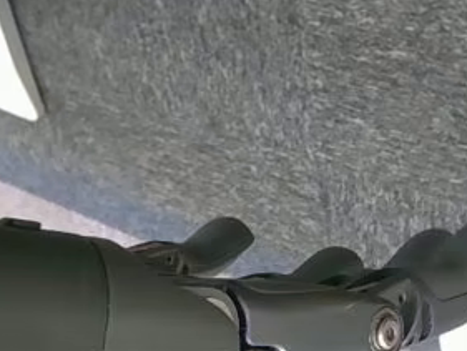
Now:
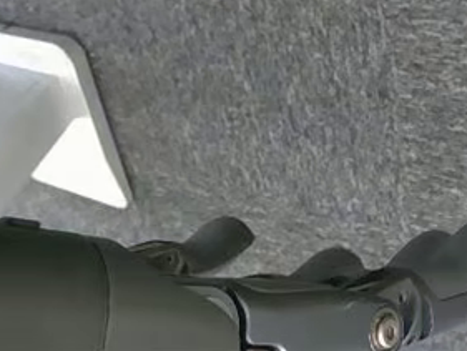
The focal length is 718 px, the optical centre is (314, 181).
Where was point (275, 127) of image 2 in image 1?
[186, 46]
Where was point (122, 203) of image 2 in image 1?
[33, 116]
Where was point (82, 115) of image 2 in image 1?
out of view
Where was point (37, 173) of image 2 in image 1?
out of view
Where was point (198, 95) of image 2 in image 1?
[110, 9]
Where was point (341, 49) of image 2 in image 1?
out of view
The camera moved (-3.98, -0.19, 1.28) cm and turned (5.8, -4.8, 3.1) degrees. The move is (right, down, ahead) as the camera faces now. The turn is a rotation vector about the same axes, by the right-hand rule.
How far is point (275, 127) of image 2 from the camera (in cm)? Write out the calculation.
Match in image 1: (186, 46)
Lens distortion: small
Without the rotation = (186, 46) rotated by (-5.8, 4.8, -3.1) degrees = (244, 127)
Shift in x = 244 − 275 = -31 px
Pixels from centre = 244 − 314 = -70 px
Depth = (focal length × move right − pixels from centre × move ahead) / shift = (718 × (-3.98) − (-70) × 1.28) / (-31) = (-2857.64 − (-89.6)) / (-31) = -2768.04 / (-31) = 89.3 cm
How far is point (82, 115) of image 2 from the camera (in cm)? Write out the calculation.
Match in image 1: out of view, so can't triangulate
Estimated depth ≈ 105.0 cm
